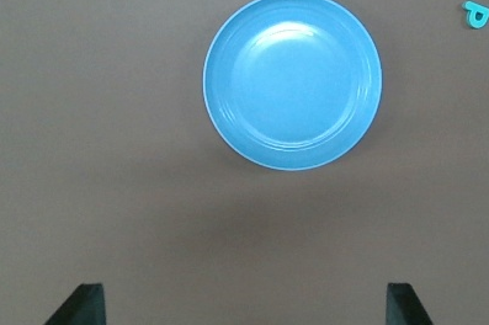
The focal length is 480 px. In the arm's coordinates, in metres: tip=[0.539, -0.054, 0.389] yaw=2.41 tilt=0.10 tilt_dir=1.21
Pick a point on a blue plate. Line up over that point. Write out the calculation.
Blue plate: at (293, 76)
Going straight down, the gripper lands at: (256, 108)
Gap right in the image ≈ 0.043 m
Gap up in the image ≈ 0.035 m
Image right, in the arm's axes = (cos(yaw), sin(yaw)) = (cos(2.41), sin(2.41)) = (-0.744, 0.668)
Image up, in the arm's axes = (-sin(yaw), cos(yaw)) = (-0.668, -0.744)
Move = gap right × image right + gap up × image up = 0.043 × (-0.744, 0.668) + 0.035 × (-0.668, -0.744) = (-0.055, 0.003) m
New position = tip + move = (0.539, -0.054) + (-0.055, 0.003) = (0.484, -0.051) m
Length of the move = √((-0.055)² + 0.003²) = 0.055 m
Lined up already (within 0.02 m)? 0.055 ≥ 0.02, so no
